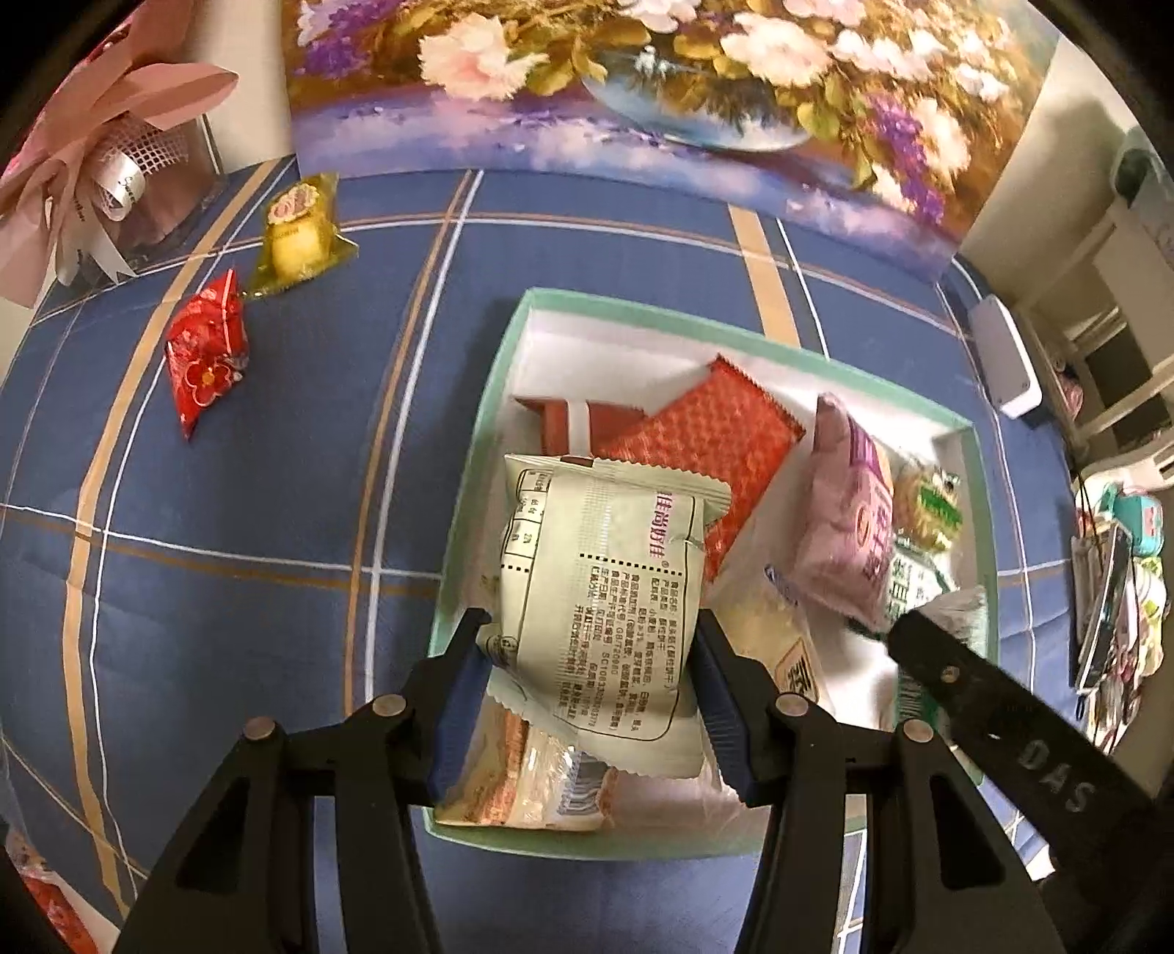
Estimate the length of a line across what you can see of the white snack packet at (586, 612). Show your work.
Actual size ≈ 4.7 cm
Endpoints: (500, 604), (694, 624)
Size in the image = sqrt((694 - 500)^2 + (624 - 604)^2) = 195 px
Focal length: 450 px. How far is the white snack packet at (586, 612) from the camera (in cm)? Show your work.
Depth = focal length * actual size / size in the image = 450 * 4.7 / 195 = 10.8 cm
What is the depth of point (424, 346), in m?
0.213
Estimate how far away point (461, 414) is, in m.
0.203
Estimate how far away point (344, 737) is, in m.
0.062
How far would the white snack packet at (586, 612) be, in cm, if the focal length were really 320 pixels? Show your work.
Depth = focal length * actual size / size in the image = 320 * 4.7 / 195 = 7.7 cm
